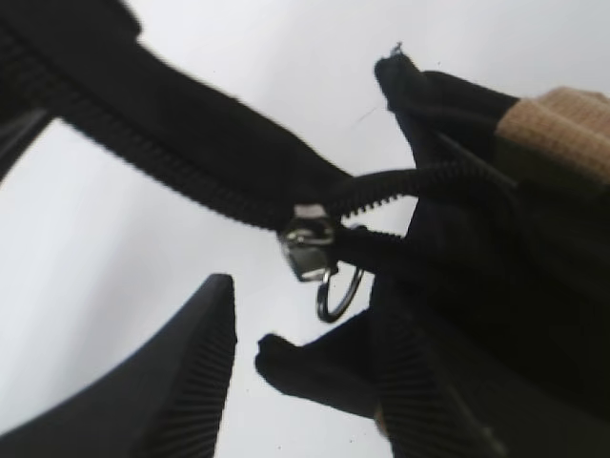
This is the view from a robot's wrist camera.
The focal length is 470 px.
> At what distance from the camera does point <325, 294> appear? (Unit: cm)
Roughly 30.9cm from the viewpoint.
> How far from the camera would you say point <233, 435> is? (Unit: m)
Roughly 0.319m from the viewpoint.
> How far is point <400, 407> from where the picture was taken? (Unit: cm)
That's 9.3cm.
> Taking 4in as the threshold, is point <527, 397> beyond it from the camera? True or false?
false
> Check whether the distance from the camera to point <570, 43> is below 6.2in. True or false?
false
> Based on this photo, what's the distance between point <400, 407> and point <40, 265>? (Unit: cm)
The distance is about 42.0cm.
